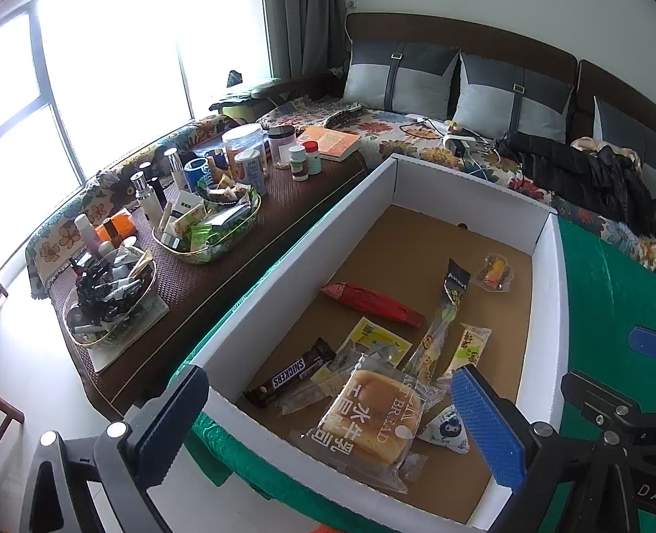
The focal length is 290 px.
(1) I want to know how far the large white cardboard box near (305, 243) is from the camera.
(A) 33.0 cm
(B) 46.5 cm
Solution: A
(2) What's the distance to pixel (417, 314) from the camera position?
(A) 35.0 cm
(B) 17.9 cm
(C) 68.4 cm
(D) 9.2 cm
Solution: A
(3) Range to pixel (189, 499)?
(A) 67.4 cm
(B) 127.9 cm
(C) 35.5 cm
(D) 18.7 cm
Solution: A
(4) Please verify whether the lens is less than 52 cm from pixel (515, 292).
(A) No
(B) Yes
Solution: B
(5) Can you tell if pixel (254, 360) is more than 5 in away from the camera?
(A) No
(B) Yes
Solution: B
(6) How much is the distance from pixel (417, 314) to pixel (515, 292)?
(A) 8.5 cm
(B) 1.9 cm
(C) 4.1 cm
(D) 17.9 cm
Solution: D
